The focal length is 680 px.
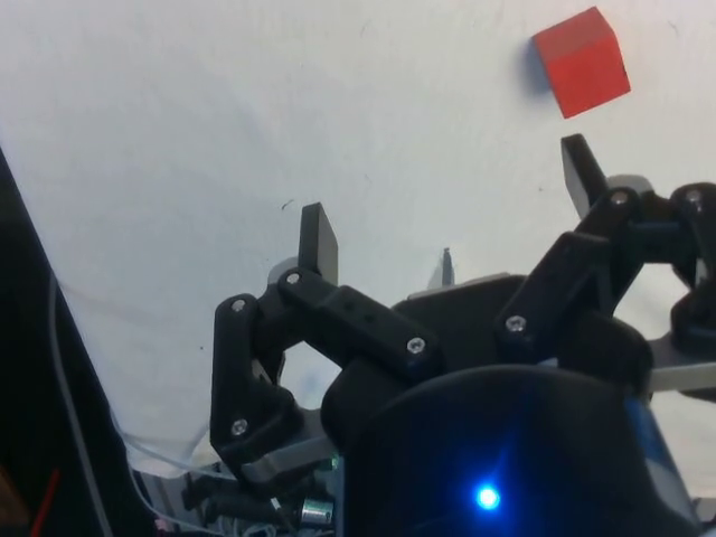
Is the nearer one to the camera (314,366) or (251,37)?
(251,37)

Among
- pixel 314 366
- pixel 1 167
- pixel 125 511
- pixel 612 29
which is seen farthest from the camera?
pixel 125 511

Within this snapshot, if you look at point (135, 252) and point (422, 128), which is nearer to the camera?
point (422, 128)

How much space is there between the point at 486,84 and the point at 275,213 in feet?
0.704

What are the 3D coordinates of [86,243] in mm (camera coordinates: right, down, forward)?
(-256, -35, 642)

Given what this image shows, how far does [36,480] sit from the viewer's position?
1066 mm

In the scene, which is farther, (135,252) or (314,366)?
(314,366)

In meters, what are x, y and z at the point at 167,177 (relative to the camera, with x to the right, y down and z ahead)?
(-0.168, -0.090, 0.594)

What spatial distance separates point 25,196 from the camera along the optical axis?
60.9 centimetres

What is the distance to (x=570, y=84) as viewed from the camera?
0.482 metres

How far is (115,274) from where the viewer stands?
668 millimetres

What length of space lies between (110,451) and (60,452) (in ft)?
0.811

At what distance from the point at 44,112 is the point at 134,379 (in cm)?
32.7

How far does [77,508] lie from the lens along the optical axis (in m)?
1.073

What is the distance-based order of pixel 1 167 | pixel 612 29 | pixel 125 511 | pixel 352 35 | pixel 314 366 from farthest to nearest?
pixel 125 511 → pixel 314 366 → pixel 1 167 → pixel 352 35 → pixel 612 29

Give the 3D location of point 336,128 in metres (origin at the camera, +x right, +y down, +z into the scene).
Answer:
(-0.020, -0.126, 0.562)

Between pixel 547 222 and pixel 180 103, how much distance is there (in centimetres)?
33.6

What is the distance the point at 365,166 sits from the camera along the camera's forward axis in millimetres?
586

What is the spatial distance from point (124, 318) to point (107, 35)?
30.0cm

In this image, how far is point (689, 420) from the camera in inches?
31.76

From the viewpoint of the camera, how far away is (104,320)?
708 mm

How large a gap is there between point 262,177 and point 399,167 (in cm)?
12.0

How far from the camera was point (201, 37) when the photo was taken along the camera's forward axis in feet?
1.684
